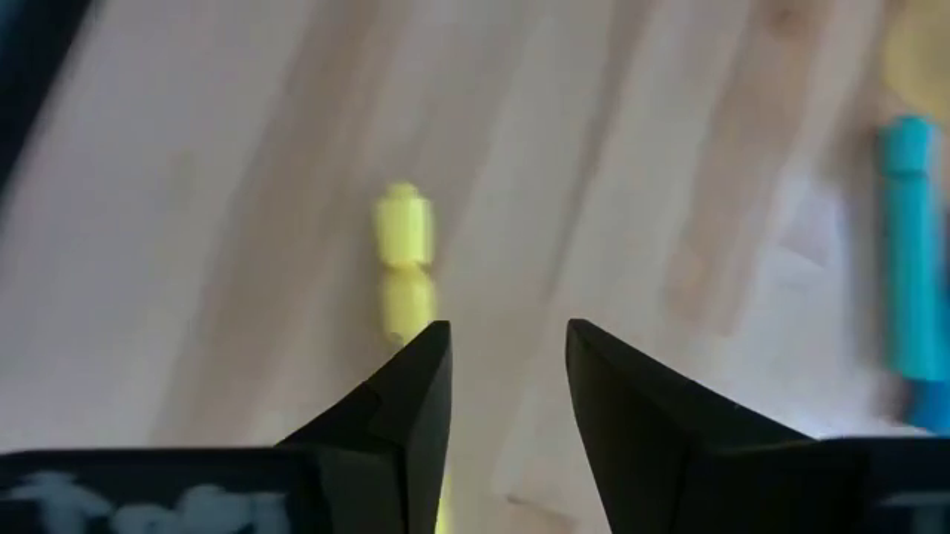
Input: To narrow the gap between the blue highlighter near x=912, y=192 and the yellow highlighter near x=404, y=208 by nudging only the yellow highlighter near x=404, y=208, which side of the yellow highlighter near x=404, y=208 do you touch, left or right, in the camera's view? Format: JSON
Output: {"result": "left"}
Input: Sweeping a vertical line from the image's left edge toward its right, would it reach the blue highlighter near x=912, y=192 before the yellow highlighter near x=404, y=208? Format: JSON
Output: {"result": "no"}
